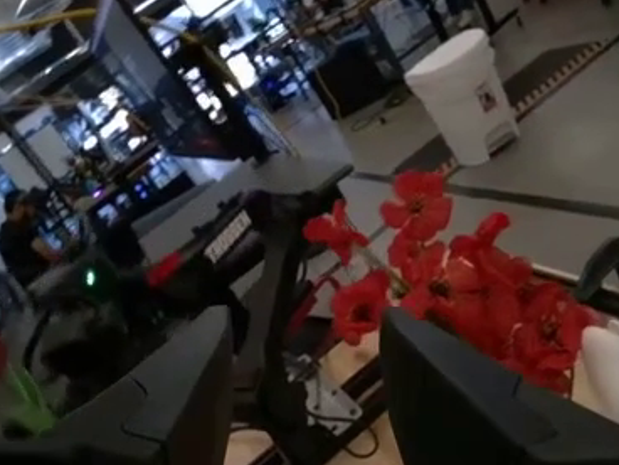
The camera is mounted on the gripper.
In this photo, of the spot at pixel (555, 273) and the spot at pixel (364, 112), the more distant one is the spot at pixel (364, 112).
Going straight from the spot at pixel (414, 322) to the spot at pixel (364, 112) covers 490.7 centimetres.
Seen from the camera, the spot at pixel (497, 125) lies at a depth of 293.8 centimetres.
